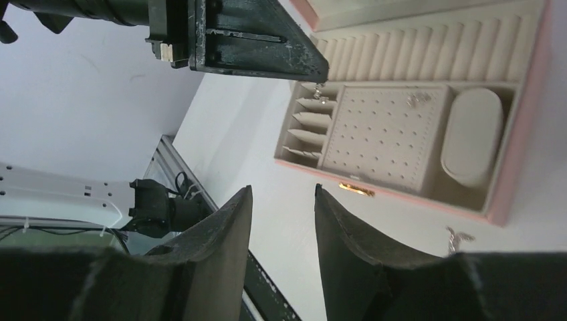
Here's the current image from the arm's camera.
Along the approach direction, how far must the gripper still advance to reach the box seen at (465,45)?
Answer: 0.153 m.
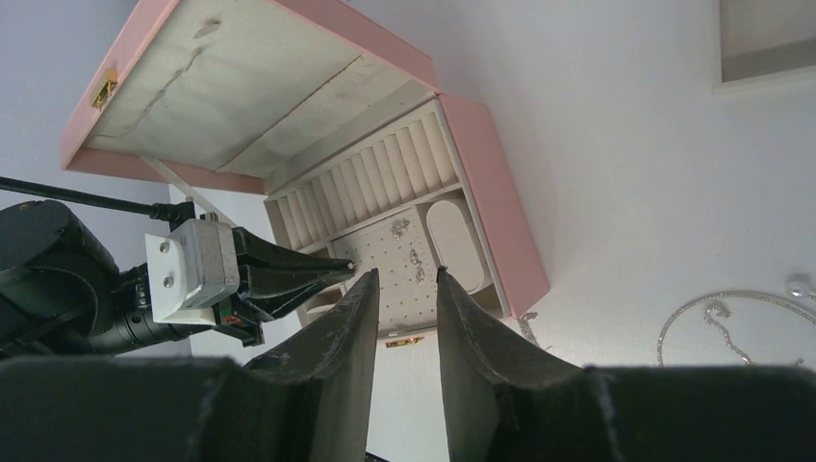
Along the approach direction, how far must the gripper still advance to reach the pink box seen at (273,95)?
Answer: 0.181 m.
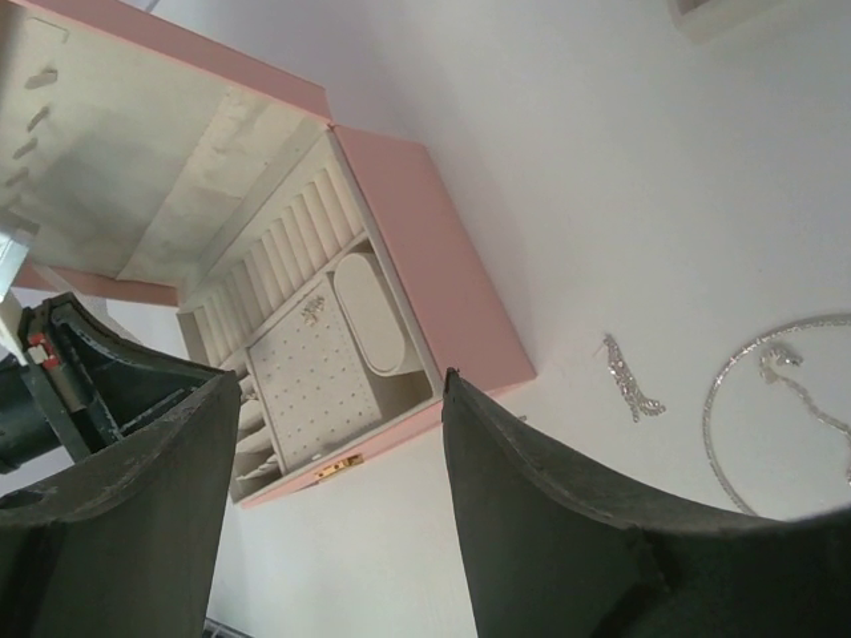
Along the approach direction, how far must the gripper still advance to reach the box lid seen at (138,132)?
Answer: 0.202 m.
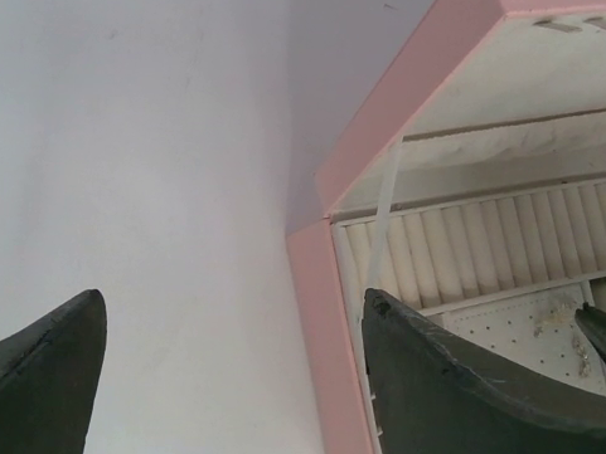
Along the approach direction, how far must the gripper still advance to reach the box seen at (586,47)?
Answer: 0.119 m.
